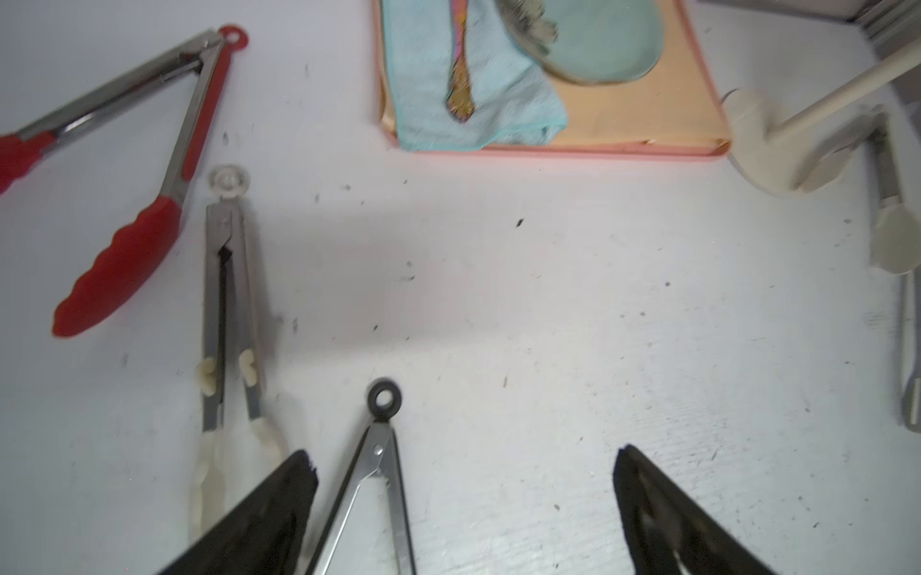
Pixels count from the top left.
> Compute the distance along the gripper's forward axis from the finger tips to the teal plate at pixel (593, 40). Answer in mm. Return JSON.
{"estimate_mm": 359}
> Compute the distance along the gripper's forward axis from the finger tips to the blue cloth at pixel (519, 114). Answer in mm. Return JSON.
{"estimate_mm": 240}
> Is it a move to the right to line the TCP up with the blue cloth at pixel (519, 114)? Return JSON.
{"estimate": true}
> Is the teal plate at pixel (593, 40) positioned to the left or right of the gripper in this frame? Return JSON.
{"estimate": "right"}
